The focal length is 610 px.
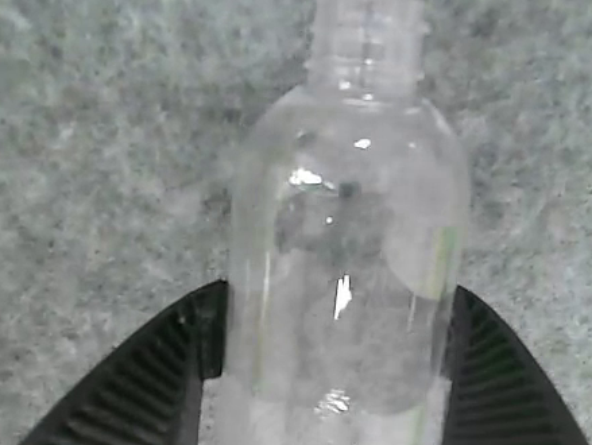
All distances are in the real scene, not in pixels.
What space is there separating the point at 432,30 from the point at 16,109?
0.277ft

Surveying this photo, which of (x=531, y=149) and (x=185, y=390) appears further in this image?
(x=531, y=149)

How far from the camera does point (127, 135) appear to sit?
0.398 ft

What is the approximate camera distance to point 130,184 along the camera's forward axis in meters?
0.124

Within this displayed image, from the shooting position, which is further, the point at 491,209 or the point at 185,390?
the point at 491,209

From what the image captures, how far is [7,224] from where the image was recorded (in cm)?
12.2

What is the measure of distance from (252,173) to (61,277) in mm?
45

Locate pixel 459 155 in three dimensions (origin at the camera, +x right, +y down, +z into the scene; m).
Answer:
(0.036, -0.015, 0.135)

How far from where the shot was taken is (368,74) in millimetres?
118

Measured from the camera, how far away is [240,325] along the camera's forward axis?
5.07 inches

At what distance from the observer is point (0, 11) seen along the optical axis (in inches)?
4.33

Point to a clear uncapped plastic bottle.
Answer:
(356,192)

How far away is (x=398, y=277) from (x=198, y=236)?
43mm

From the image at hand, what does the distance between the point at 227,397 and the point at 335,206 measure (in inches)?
1.91

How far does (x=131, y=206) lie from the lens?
12.6 centimetres

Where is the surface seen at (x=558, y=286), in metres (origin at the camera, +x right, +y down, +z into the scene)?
(0.065, 0.016, 0.154)

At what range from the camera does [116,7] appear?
0.114m
